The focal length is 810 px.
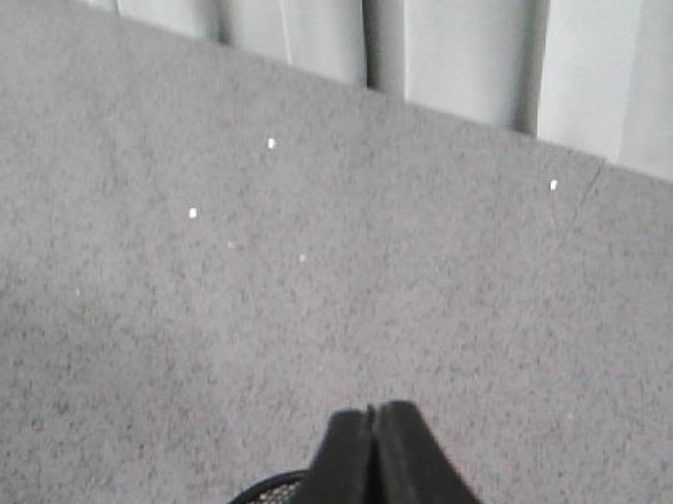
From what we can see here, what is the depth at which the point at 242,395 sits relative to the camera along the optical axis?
482 millimetres

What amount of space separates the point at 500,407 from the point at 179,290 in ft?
0.73

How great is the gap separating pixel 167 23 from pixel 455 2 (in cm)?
30.5

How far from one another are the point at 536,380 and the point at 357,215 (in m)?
0.18

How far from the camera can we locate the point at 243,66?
731 mm

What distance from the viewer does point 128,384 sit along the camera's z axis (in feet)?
1.61

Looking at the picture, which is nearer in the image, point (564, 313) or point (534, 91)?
point (564, 313)

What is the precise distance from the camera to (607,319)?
0.51m

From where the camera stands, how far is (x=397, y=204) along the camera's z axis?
595 millimetres

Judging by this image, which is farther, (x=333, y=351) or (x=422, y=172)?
(x=422, y=172)

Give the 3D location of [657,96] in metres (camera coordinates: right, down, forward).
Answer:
(0.230, -0.112, 0.572)

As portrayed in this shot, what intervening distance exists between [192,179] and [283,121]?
0.10 m

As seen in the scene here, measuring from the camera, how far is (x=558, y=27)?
59.0 cm

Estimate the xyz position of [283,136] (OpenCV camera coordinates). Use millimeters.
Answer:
(-43, -94, 658)

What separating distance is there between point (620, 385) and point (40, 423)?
337mm

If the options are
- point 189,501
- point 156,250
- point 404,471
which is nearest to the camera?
point 404,471

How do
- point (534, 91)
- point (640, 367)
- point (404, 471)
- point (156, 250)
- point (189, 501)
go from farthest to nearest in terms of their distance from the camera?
1. point (534, 91)
2. point (156, 250)
3. point (640, 367)
4. point (189, 501)
5. point (404, 471)

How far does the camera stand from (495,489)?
43.2 cm

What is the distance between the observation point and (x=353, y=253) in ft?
1.84

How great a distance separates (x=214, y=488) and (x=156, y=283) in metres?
0.16

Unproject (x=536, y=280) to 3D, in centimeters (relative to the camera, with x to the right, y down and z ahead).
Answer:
(13.4, 1.9, 53.7)

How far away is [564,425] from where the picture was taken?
45.7 cm

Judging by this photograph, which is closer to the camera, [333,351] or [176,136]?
[333,351]
